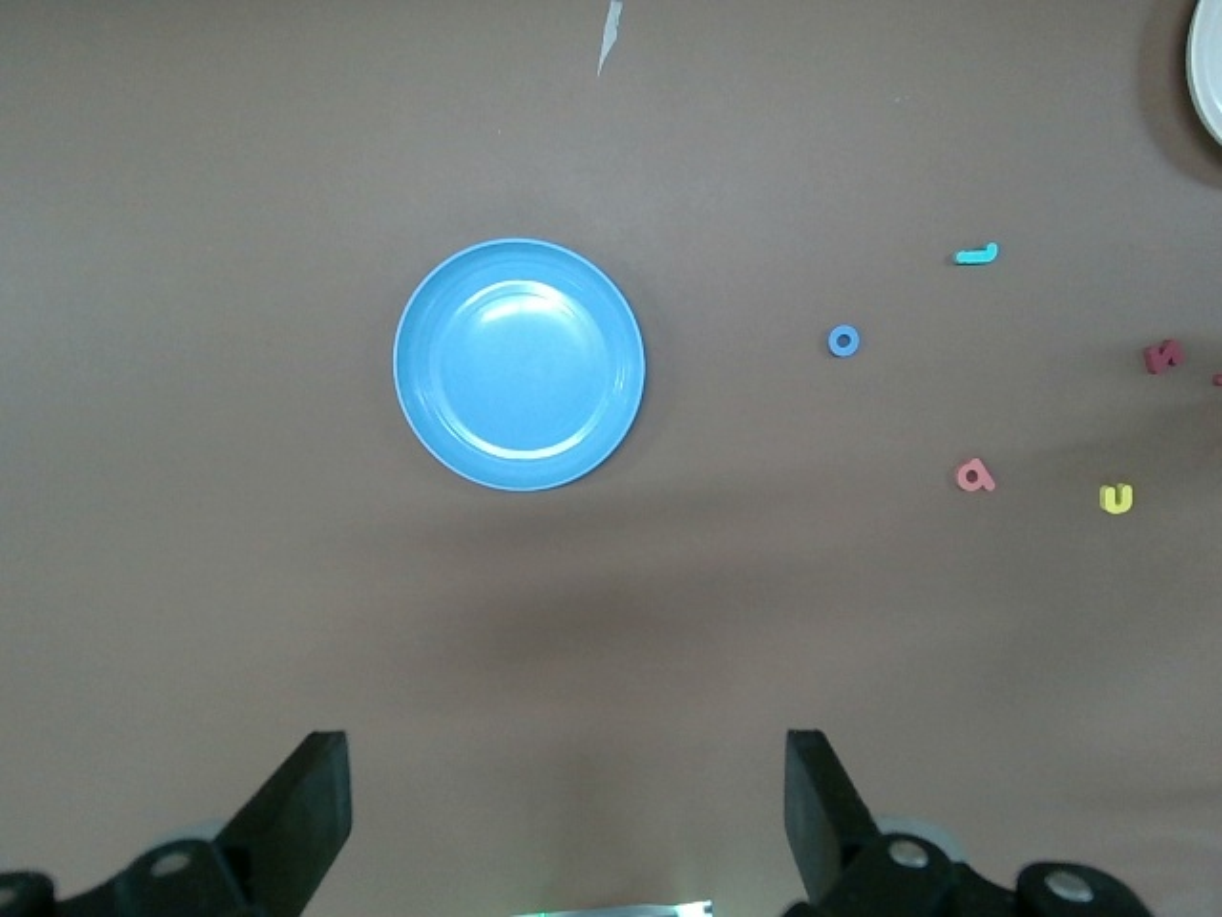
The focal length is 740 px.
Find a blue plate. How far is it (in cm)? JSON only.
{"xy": [520, 352], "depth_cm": 59.8}
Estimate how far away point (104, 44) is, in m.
0.559
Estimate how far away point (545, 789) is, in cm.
67.7
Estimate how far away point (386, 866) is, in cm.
69.1
